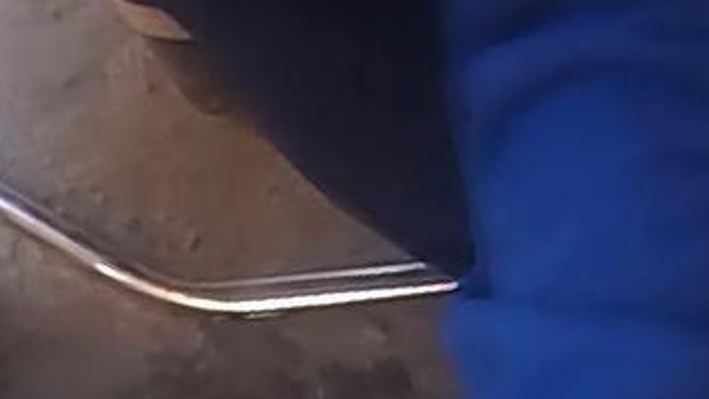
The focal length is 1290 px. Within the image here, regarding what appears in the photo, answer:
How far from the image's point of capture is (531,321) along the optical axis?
0.269 metres

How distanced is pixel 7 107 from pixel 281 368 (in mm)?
213

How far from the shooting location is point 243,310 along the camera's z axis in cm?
64.5

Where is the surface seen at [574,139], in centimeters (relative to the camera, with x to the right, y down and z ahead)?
(4.9, -1.3, 28.6)

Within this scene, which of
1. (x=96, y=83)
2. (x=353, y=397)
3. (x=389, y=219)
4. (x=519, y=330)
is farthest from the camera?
(x=96, y=83)

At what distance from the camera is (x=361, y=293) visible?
655mm

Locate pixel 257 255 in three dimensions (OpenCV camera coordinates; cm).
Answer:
(-5.0, 2.9, 66.0)

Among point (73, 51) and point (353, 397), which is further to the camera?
point (73, 51)

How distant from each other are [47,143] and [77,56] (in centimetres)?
5.4

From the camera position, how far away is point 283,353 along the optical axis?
64.1 centimetres

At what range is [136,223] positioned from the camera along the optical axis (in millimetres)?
672

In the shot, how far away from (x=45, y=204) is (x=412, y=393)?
0.709 ft

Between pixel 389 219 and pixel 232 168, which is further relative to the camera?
pixel 232 168

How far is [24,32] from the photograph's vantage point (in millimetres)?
723

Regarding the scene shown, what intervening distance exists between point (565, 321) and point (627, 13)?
0.070m

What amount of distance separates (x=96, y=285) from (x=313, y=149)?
0.745ft

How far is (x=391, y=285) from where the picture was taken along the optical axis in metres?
0.657

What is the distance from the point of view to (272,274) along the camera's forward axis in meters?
0.655

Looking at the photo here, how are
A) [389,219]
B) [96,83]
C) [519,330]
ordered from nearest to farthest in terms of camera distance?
[519,330], [389,219], [96,83]

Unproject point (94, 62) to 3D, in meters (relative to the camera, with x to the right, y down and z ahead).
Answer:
(-0.143, -0.075, 0.708)

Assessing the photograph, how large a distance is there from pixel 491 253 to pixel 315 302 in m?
0.346

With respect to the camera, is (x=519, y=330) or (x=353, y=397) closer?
(x=519, y=330)

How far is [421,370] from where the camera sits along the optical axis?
636 mm
